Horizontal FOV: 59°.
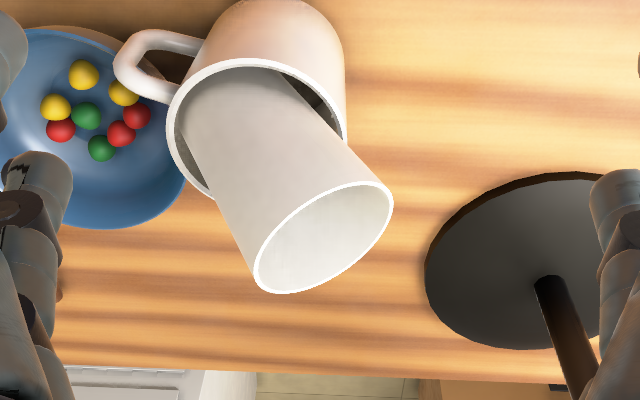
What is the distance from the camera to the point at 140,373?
111.8cm

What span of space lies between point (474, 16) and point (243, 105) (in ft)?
0.533

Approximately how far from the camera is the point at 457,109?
0.374 meters

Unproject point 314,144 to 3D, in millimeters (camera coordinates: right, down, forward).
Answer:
(-2, -23, 239)

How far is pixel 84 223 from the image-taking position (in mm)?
384

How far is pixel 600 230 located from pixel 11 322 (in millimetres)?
123

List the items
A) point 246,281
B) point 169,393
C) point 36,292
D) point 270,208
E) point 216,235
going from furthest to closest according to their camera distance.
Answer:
point 169,393, point 246,281, point 216,235, point 270,208, point 36,292

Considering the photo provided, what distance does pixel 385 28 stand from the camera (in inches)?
13.46

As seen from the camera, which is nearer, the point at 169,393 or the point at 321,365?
the point at 321,365

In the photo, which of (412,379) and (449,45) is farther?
(412,379)

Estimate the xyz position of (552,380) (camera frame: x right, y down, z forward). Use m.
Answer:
(0.226, 0.175, 0.554)

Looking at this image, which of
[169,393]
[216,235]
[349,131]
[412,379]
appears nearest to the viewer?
[349,131]

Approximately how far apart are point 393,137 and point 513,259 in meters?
0.135

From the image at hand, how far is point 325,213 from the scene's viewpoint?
0.290 metres

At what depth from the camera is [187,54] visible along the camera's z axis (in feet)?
1.080

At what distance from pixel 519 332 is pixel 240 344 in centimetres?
25.1

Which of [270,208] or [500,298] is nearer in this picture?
[270,208]

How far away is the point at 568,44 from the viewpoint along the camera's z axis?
0.344m

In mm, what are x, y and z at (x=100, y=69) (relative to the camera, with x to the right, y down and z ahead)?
(-138, -82, 358)

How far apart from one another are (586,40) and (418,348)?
308 mm

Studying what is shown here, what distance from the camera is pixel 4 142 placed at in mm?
370

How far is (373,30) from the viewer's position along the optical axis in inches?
13.50
